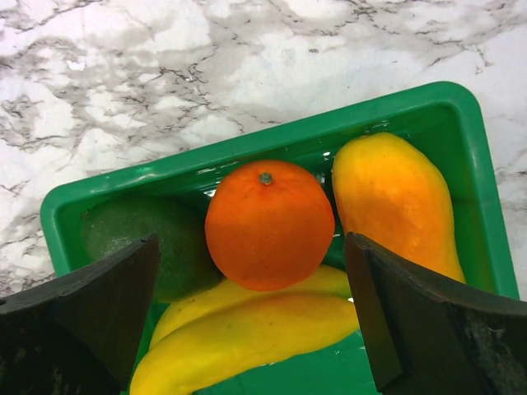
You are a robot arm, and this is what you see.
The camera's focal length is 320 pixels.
If the camera rolled a full turn around its lens axis, which side of the image would the yellow-orange mango-shaped fruit located at (392, 195) be on, left or right?
A. right B. left
A.
Which side edge of the frame is the yellow-orange mango-shaped fruit located at (392, 195) farthest from: right or left?
A. left B. right
A.
